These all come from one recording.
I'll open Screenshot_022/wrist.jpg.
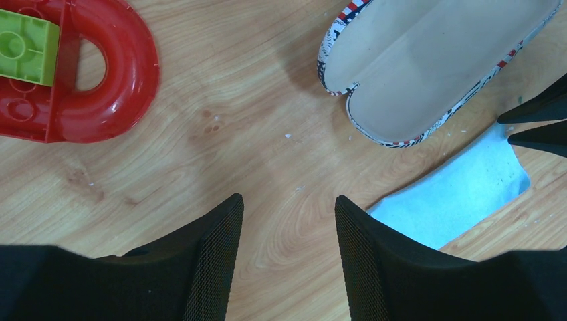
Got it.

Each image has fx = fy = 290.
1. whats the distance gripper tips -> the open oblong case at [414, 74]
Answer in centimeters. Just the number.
14.4
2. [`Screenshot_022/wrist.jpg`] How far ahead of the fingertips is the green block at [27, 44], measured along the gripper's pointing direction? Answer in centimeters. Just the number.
5.5
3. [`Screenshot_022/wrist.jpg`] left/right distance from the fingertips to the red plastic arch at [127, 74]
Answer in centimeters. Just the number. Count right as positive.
-9.6
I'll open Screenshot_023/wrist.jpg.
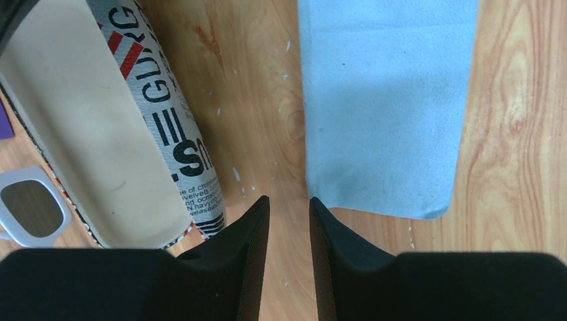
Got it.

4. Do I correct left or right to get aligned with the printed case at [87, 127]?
left
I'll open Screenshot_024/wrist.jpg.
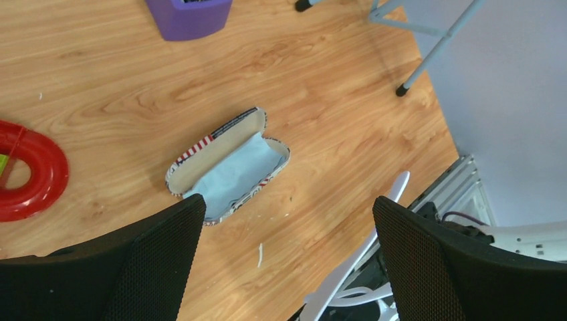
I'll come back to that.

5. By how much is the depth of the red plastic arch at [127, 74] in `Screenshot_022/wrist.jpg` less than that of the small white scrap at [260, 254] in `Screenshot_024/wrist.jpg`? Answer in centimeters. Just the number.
25.1
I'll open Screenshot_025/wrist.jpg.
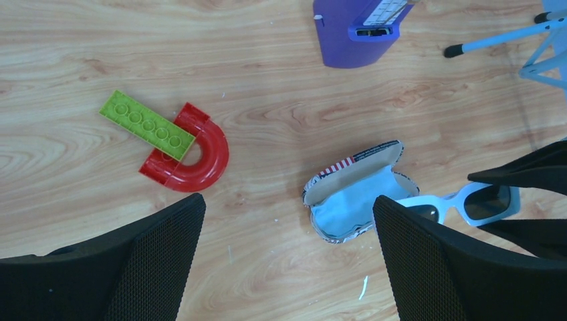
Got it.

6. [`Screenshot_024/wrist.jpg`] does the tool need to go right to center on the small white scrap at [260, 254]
no
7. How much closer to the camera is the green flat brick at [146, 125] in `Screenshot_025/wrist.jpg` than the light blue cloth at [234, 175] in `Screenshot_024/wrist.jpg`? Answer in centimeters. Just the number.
8.3
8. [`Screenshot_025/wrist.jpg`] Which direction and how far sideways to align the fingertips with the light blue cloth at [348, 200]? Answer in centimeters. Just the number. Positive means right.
+8.0
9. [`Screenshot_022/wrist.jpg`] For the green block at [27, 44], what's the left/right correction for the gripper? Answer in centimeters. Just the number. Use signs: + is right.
-13.3
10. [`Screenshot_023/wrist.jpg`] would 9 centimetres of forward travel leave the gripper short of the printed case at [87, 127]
no
